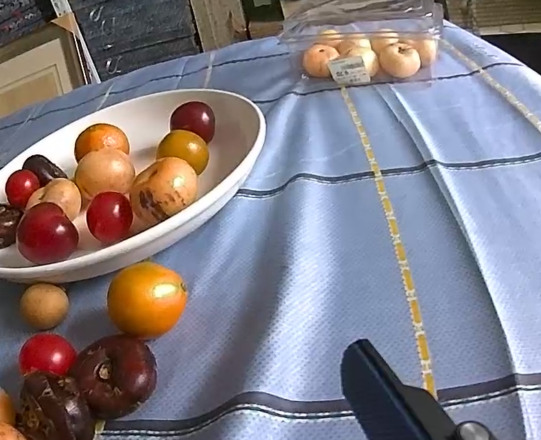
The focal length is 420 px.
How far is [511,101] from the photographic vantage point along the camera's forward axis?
32.7 cm

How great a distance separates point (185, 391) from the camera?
176 millimetres

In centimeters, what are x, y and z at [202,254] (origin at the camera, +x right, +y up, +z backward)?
(-4.0, -2.0, -24.8)

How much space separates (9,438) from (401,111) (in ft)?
1.17

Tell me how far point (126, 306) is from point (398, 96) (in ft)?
1.01

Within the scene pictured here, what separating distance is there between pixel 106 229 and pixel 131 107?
0.20 m

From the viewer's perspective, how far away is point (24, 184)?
11.07 inches

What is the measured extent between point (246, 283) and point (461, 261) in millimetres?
117

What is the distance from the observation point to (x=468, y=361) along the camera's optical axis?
0.16m

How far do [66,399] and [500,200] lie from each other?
258mm

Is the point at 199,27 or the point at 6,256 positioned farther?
the point at 199,27

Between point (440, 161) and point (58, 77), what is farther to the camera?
point (58, 77)

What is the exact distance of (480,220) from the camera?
0.749 feet

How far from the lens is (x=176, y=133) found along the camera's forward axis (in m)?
0.29

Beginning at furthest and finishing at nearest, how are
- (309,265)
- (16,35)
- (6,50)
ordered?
(16,35), (6,50), (309,265)

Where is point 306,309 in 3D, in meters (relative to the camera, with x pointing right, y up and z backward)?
(0.018, -0.042, -0.199)

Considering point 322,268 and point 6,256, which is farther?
point 6,256

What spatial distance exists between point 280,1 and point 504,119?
43.24 inches

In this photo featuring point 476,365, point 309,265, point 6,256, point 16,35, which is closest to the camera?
point 476,365

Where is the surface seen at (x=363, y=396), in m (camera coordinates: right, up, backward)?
(0.026, -0.044, -0.100)

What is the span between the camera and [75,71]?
1.23 metres

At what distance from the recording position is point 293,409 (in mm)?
161

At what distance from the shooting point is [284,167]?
0.31m
